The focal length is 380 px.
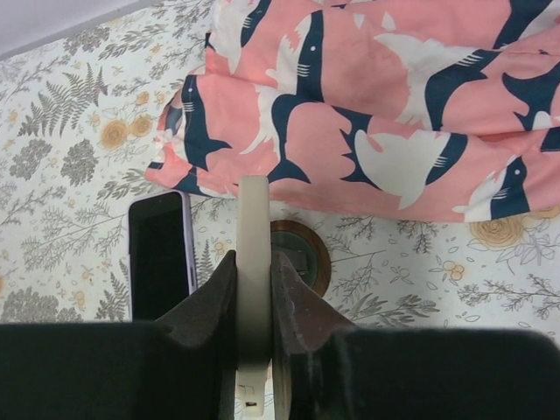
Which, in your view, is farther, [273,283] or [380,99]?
[380,99]

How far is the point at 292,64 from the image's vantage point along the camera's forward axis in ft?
1.111

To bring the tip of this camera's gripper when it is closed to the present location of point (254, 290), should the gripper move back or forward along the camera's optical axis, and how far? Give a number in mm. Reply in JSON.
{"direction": "back", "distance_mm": 24}

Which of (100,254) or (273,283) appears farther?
(100,254)

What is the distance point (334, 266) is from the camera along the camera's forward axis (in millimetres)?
354

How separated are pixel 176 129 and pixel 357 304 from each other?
0.277m

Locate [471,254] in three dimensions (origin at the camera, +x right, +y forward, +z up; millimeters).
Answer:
(161, 327, -37)

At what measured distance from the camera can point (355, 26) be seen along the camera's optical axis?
1.005 feet

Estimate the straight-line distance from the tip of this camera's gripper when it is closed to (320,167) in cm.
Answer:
18.4

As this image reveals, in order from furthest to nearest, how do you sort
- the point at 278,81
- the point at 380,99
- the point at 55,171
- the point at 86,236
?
the point at 55,171, the point at 86,236, the point at 278,81, the point at 380,99

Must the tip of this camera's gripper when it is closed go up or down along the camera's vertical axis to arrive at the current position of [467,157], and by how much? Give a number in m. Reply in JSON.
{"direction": "up", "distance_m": 0.059}

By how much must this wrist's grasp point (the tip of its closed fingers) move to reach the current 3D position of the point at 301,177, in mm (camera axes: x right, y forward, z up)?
(27, 178, 48)

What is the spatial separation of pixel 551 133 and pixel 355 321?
0.704 ft

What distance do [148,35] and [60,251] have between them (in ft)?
0.985

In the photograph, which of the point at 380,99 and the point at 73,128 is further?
the point at 73,128

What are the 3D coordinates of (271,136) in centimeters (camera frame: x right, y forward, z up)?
(-0.8, 34.2, 6.7)

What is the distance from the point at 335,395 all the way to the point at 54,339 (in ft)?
0.094

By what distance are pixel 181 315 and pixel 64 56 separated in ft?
1.914

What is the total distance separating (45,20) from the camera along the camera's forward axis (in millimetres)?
530

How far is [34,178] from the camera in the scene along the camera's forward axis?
1.592 feet

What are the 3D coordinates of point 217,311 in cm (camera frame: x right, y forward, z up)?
(-1.5, 8.6, -2.3)

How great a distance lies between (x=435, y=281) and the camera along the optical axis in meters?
0.329

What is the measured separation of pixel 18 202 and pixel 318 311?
0.535m

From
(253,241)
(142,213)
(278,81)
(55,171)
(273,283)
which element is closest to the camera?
(273,283)

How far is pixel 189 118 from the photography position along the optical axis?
397 mm

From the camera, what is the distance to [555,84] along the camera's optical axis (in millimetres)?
280

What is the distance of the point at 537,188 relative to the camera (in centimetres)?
30.4
